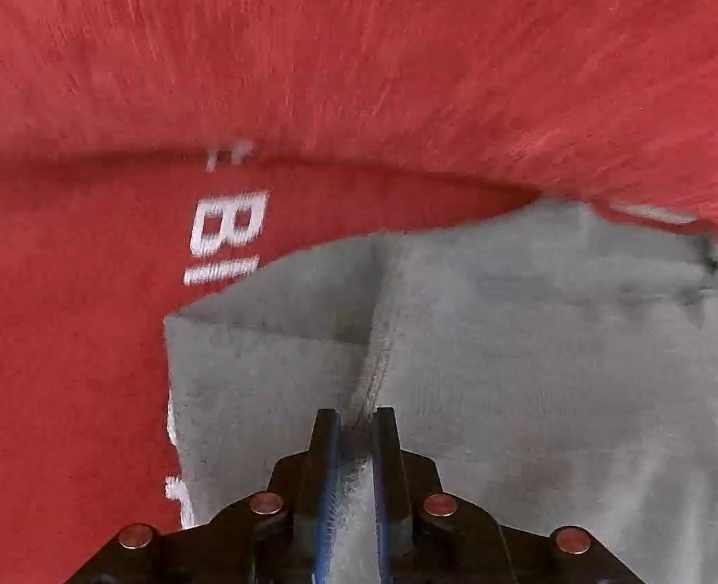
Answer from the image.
[INFO] pixel of the grey garment: x=561, y=379
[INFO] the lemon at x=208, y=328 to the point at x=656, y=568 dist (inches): lemon not visible
[INFO] farther from viewpoint the point at x=670, y=516 vs the point at x=497, y=552: point at x=670, y=516
[INFO] farther target (the point at x=248, y=541, the point at x=663, y=224): point at x=663, y=224
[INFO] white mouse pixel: no white mouse visible
